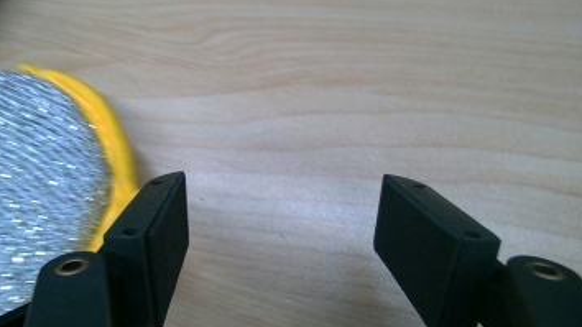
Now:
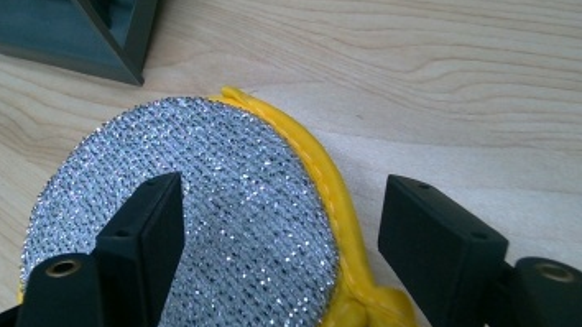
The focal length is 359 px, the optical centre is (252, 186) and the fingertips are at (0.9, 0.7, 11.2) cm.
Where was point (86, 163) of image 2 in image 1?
out of view
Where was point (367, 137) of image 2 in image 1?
[163, 97]
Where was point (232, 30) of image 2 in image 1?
[47, 30]
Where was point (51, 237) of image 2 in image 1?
out of view
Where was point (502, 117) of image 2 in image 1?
[270, 66]
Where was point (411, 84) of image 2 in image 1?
[198, 52]
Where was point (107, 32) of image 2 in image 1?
out of view
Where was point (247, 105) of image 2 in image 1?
[39, 73]
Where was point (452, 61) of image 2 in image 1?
[231, 31]
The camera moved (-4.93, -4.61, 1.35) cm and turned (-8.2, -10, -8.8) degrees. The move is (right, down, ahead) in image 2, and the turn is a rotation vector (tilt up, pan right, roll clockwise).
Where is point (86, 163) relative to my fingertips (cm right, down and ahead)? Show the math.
Same point in image 1: out of view, so can't triangulate
Depth ≈ 12.7 cm
Right of the camera = (x - centre x) × depth / focal length = (86 - 252) × 12.7 / 359 = -5.9 cm
Down from the camera = (y - centre y) × depth / focal length = (163 - 186) × 12.7 / 359 = -0.8 cm
Offset = (right, down, depth) - fingertips = (-5.9, -0.8, 12.7) - (0.9, 0.7, 11.2) = (-6.8, -1.5, 1.5) cm
Between the fingers? no
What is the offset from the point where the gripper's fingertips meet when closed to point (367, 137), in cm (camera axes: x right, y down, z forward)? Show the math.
Same point in image 1: (163, 97)
Lens distortion: small
Without the rotation = (163, 97) rotated by (8.2, 10, 8.8) degrees = (243, 35)
Shift in x = 243 - 367 = -124 px
Pixels from centre = 243 - 252 = -9 px
Depth = (focal length × move right - pixels from centre × move ahead) / shift = (359 × (-4.93) - (-9) × 1.35) / (-124) = (-1769.87 - (-12.15)) / (-124) = -1757.72 / (-124) = 14.2 cm
Right of the camera = (x - centre x) × depth / focal length = (367 - 252) × 14.2 / 359 = 4.5 cm
Down from the camera = (y - centre y) × depth / focal length = (137 - 186) × 14.2 / 359 = -1.9 cm
Offset = (right, down, depth) - fingertips = (4.5, -1.9, 14.2) - (0.9, 0.7, 11.2) = (3.6, -2.6, 3.0) cm
Between the fingers? no
